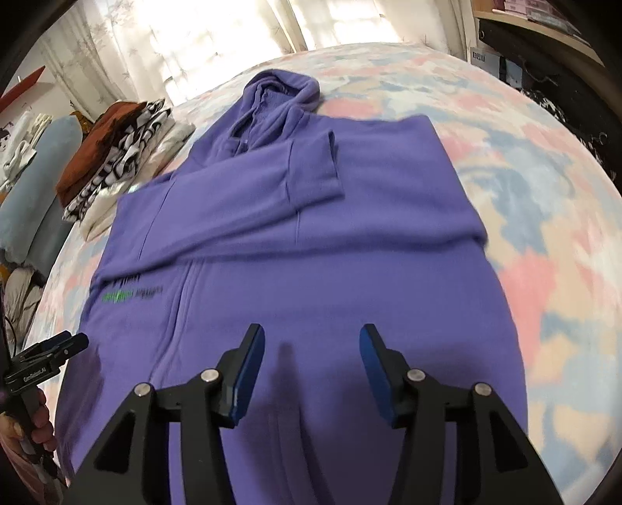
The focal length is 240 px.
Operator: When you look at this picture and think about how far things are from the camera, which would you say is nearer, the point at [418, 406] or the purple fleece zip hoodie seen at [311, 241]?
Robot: The point at [418, 406].
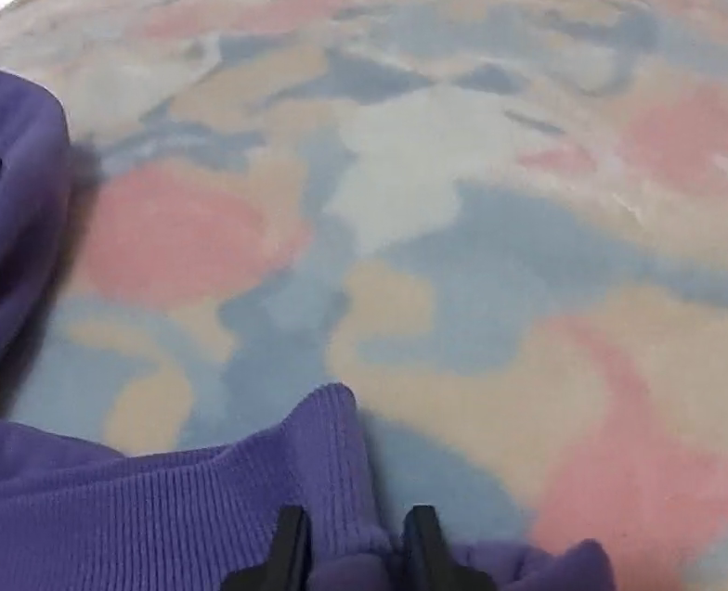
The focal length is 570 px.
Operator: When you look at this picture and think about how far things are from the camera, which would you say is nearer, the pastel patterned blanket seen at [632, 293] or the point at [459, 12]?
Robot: The pastel patterned blanket seen at [632, 293].
